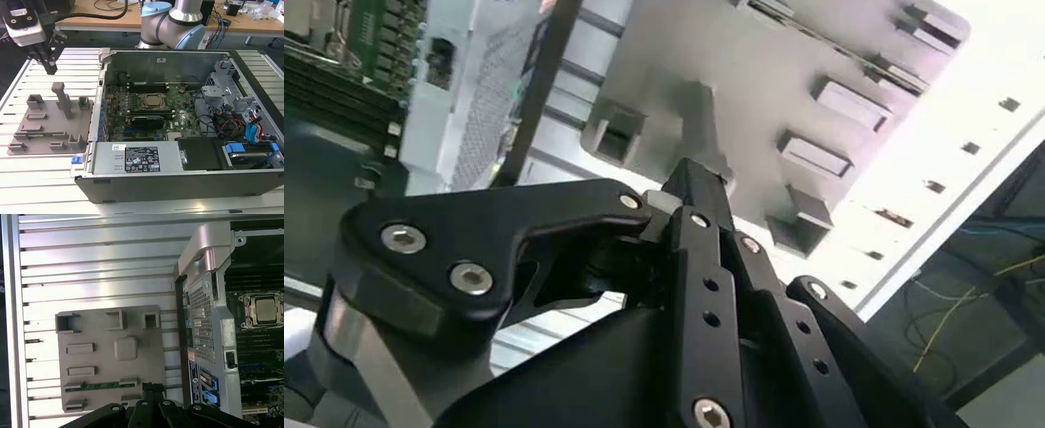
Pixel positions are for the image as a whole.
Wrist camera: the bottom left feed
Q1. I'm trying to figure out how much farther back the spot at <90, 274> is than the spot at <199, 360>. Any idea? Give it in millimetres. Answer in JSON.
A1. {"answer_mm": 84}

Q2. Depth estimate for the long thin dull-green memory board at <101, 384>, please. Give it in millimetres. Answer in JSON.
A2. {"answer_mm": 361}

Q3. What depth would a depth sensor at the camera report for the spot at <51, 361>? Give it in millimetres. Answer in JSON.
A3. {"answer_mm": 369}

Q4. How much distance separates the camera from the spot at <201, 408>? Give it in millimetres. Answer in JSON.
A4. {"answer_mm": 113}

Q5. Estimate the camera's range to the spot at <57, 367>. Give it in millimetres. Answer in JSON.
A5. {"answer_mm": 368}

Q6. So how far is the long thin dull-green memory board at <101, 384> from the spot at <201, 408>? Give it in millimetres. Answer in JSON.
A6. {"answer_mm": 284}

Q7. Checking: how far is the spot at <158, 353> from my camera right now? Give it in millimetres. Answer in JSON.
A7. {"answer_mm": 368}

